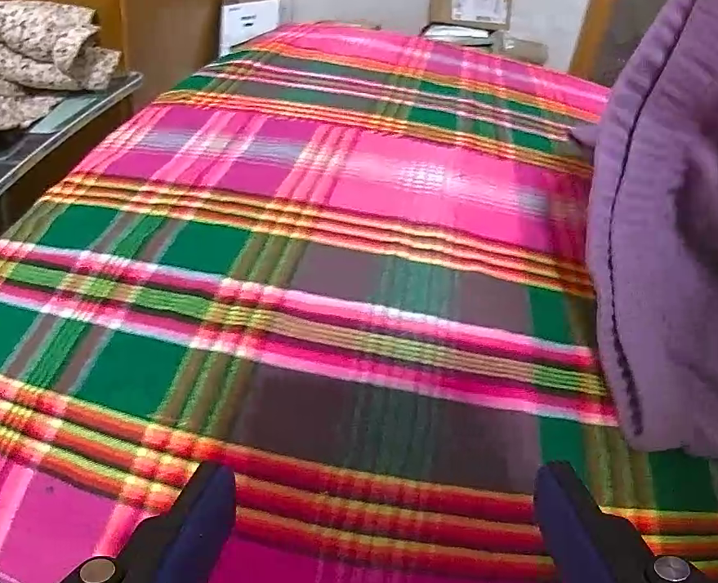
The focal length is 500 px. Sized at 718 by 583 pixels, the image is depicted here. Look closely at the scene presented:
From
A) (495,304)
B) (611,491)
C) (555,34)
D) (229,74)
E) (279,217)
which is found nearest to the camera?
(611,491)

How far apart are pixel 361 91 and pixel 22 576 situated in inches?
15.50

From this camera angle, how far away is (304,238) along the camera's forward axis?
242 mm

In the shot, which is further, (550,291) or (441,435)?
(550,291)

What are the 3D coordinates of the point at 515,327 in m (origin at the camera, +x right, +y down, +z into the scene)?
(0.067, 0.015, 0.211)

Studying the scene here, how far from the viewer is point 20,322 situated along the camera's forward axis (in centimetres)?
18.6

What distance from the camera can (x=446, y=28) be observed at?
108.2 centimetres

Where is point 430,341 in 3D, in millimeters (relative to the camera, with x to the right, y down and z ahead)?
(29, 20, 200)

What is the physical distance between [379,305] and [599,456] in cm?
10.8

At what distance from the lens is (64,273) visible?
0.209 m

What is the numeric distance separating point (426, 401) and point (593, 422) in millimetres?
68

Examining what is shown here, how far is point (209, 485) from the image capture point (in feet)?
0.329

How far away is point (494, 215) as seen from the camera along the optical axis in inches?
10.81

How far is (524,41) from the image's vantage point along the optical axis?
1006 mm

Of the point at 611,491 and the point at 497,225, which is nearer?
the point at 611,491

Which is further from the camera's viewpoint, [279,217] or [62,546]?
[279,217]

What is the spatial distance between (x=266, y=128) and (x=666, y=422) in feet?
0.953

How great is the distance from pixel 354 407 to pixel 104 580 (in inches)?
4.52

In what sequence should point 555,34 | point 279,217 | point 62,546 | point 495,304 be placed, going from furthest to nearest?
1. point 555,34
2. point 279,217
3. point 495,304
4. point 62,546

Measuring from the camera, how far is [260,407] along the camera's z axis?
0.170 m

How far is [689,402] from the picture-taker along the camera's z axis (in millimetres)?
170

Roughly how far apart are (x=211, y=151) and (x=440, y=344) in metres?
0.195

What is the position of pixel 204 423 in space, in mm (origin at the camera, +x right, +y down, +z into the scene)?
(-53, 44, 162)
